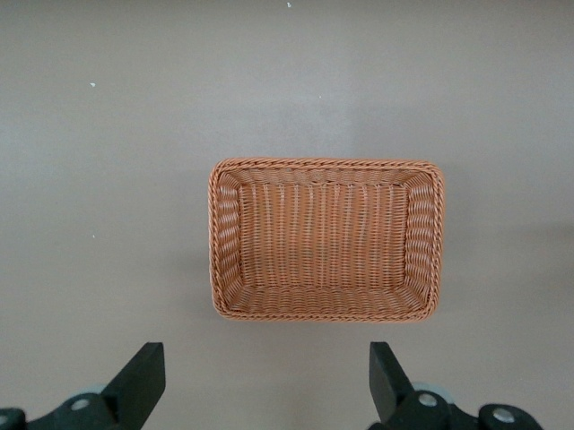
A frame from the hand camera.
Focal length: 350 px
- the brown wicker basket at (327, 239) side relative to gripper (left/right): right
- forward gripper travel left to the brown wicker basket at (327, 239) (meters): 0.41
